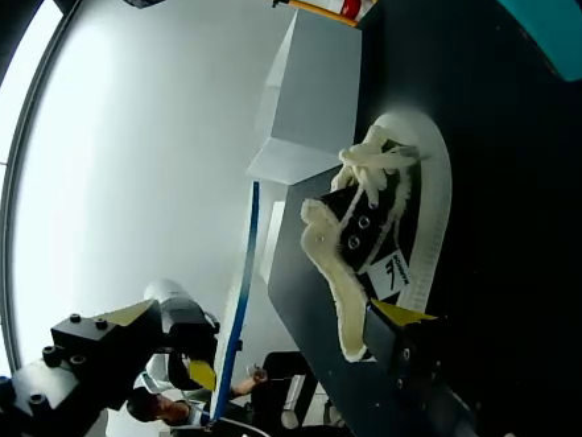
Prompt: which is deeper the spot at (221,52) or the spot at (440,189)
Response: the spot at (221,52)

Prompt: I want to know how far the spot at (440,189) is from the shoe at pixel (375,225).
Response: 7.0 cm

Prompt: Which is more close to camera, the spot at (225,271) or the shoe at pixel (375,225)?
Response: the shoe at pixel (375,225)

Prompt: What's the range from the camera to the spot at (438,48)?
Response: 24.7 cm

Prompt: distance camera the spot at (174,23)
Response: 139.8 cm

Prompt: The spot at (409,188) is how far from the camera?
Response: 22.5 cm

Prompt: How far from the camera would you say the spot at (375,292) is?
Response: 22.0 cm

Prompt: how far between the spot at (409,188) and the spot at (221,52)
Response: 171.9 cm

